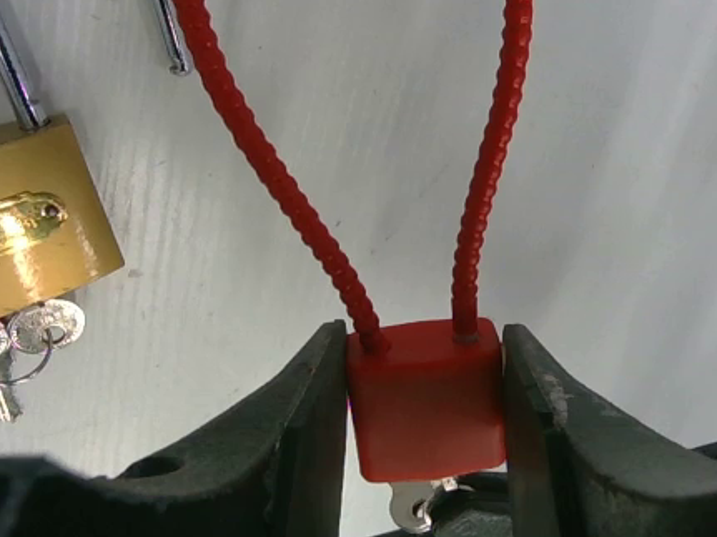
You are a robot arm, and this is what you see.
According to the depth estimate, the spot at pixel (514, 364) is 11.7 cm from the camera.
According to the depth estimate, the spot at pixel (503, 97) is 11.5 cm from the camera.
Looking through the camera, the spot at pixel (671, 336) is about 38.7 cm away.
